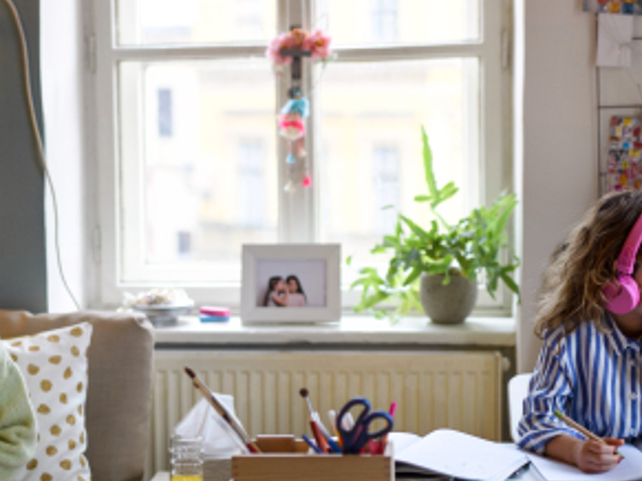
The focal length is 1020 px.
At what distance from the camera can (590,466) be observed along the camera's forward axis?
157 cm

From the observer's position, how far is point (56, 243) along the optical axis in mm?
2585

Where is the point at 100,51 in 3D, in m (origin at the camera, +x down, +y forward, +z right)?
(-0.55, 2.89, -0.64)

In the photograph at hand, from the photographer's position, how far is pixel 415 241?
2.69 m

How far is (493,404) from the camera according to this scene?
2627 mm

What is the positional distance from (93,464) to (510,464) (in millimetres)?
1051

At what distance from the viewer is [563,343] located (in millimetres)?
1954

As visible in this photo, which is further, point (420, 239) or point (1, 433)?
point (420, 239)

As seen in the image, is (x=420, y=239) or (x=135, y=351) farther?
(x=420, y=239)

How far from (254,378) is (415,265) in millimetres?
510

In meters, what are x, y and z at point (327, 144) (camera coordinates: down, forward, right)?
(-0.27, 2.94, 0.02)

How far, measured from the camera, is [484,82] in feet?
9.45

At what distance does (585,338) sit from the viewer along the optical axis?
1.96 m

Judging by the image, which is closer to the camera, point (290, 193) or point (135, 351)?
point (135, 351)

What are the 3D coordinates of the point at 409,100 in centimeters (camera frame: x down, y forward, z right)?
(-40, 294, 25)

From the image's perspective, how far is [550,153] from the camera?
2.53 meters

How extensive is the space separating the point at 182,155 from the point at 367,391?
89 cm

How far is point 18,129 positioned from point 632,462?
1640 mm

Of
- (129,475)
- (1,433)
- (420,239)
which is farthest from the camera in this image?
(420,239)

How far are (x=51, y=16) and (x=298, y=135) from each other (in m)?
0.73

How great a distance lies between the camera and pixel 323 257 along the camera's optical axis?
8.99 ft

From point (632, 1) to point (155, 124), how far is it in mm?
1311

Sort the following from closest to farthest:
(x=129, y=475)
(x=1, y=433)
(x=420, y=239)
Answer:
(x=1, y=433) < (x=129, y=475) < (x=420, y=239)
